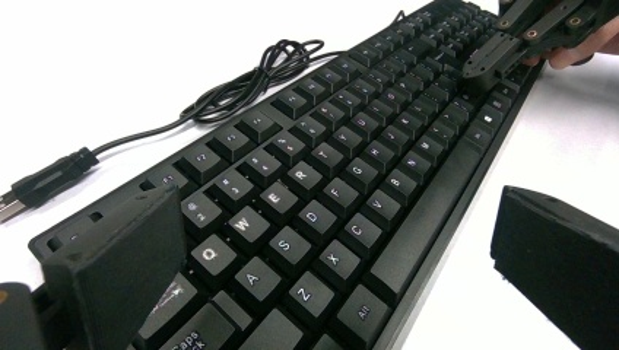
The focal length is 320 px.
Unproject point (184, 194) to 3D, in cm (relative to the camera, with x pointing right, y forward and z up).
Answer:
(-5.6, 14.1, -0.9)

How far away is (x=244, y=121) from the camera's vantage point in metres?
0.172

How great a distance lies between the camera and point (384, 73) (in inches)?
9.02

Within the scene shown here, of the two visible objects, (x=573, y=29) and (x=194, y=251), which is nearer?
(x=194, y=251)

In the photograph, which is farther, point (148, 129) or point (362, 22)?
point (362, 22)

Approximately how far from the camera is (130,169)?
6.56 inches

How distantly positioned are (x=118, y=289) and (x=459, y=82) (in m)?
0.253

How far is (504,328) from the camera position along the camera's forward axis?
0.143m

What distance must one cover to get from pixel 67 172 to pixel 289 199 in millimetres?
106

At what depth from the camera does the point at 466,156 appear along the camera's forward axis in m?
0.188

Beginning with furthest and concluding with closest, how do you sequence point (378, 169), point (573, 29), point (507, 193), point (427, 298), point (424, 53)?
point (424, 53), point (573, 29), point (378, 169), point (427, 298), point (507, 193)

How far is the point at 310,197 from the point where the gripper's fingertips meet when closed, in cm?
4.1

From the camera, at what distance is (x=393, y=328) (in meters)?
0.123

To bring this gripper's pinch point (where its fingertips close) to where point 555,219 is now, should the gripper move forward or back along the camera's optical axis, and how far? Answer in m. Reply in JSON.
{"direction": "back", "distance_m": 0.047}

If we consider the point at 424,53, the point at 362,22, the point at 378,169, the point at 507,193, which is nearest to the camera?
the point at 507,193

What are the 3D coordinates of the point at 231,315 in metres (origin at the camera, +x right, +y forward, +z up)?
(-0.028, 0.113, -0.050)

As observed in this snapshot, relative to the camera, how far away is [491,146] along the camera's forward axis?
0.672 ft

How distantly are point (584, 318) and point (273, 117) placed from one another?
0.155m

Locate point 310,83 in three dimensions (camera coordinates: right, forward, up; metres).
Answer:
(0.000, 0.203, 0.059)

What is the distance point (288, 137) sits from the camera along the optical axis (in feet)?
0.556

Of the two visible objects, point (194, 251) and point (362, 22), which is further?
point (362, 22)

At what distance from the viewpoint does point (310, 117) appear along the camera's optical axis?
183mm

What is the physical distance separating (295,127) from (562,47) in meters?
0.208

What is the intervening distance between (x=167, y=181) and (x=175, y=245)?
0.215 ft

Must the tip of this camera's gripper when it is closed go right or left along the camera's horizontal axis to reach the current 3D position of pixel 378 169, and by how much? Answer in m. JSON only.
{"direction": "right", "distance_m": 0.028}

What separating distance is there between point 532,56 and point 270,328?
0.240m

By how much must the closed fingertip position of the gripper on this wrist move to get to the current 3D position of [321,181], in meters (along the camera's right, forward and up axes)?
(-0.004, 0.044, 0.004)
